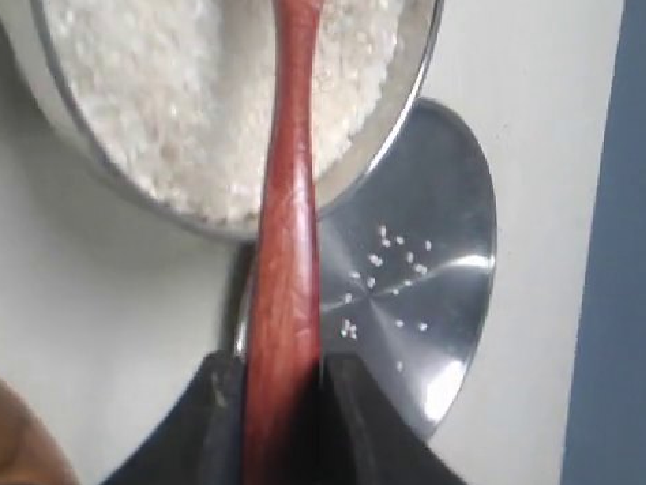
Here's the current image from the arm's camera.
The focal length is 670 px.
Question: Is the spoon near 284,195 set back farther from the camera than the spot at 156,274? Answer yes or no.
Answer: no

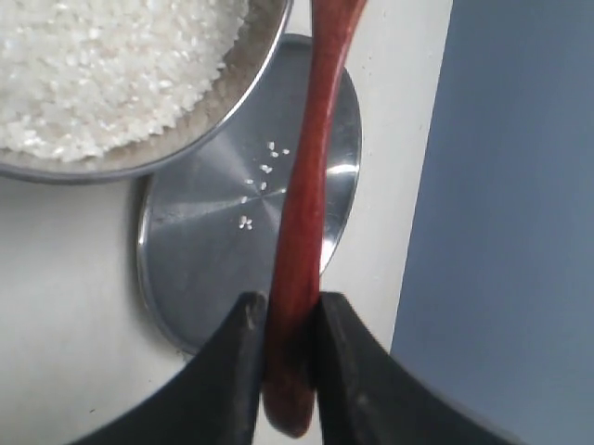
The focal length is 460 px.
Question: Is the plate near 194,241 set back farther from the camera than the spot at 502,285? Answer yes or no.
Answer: no

